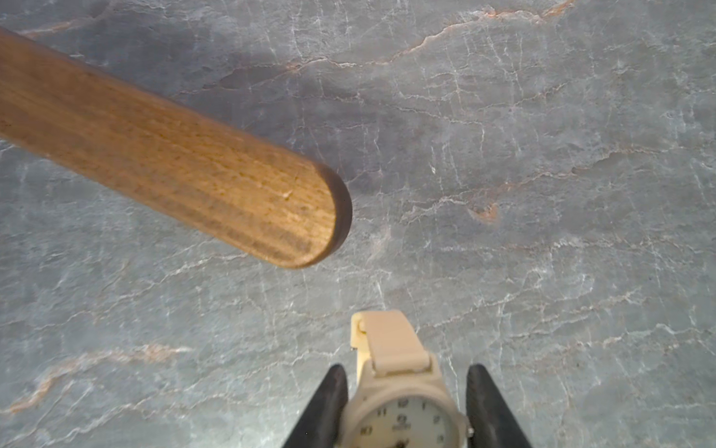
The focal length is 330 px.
**Question:** Need depth of the spot at pixel (686, 388) from the camera. Give it in centimeters. Just the number.
**Answer:** 18.4

**Question:** Depth of the spot at pixel (484, 429) from the viewer? Give it in centimeters. Just the number.
**Answer:** 7.2

**Question:** Could you work out the distance between the spot at pixel (509, 441) and the spot at pixel (668, 348)? Give it in centimeters. Just the number.
**Answer:** 20.9

